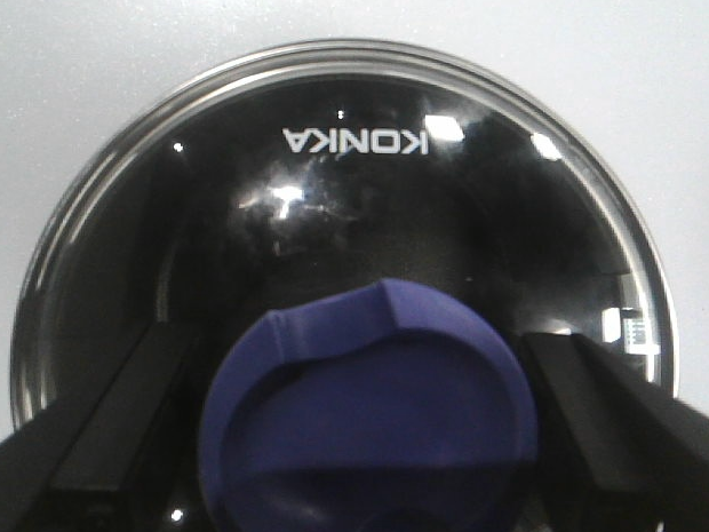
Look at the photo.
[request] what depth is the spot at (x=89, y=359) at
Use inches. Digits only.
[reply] 5.8
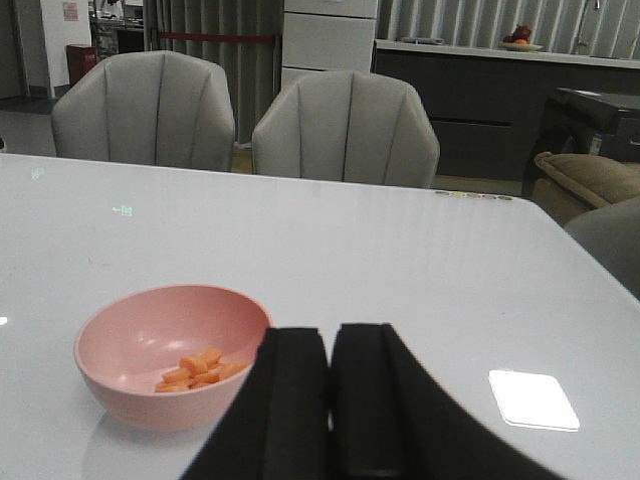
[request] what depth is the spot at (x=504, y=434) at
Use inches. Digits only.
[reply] 14.7
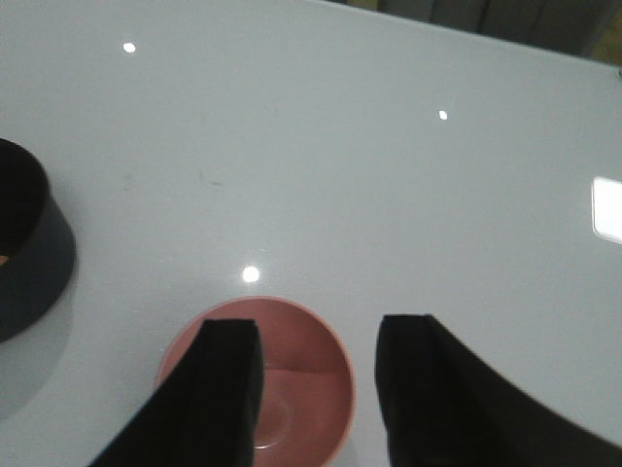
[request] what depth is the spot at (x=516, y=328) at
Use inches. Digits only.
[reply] 16.9
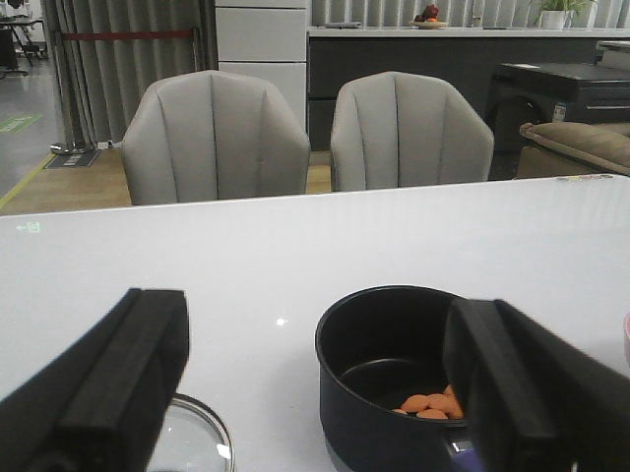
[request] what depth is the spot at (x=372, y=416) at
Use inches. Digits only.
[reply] 13.2
